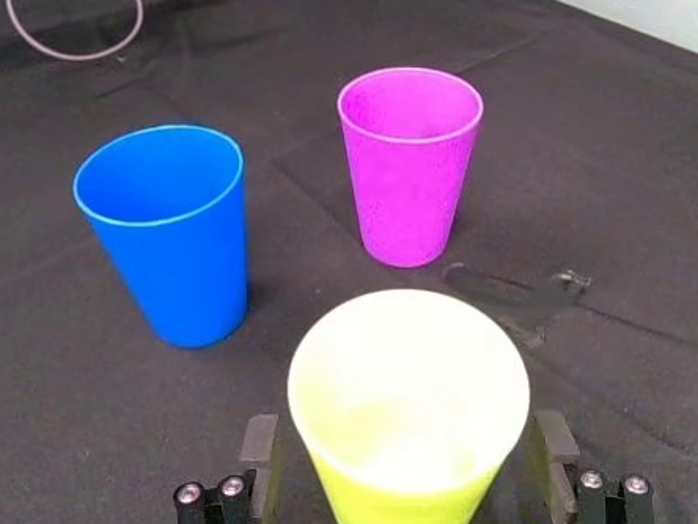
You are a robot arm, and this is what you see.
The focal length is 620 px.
- Compute the depth of the point at x=540, y=288 in camera coordinates.
A: 29.8 cm
B: 260.0 cm
C: 126.3 cm
D: 61.4 cm
- A
- Is the point at x=181, y=107 or is the point at x=238, y=395 the farther one from the camera?
A: the point at x=238, y=395
B: the point at x=181, y=107
- B
- How far is the point at x=159, y=85 from where the picture was taken?
A: 93.6 cm
B: 44.9 cm
C: 195.2 cm
D: 21.5 cm
- B
- The point at x=692, y=307 or the point at x=261, y=22, which one's closer?
A: the point at x=692, y=307
B: the point at x=261, y=22
- A
- At what distance from the camera does the point at x=85, y=85 appear?
A: 86.2 cm
B: 163.9 cm
C: 23.8 cm
D: 45.3 cm
- D
- Kindly provide the distance between the point at x=238, y=395 and the point at x=261, y=22.
A: 25.4 cm
B: 37.2 cm
- B
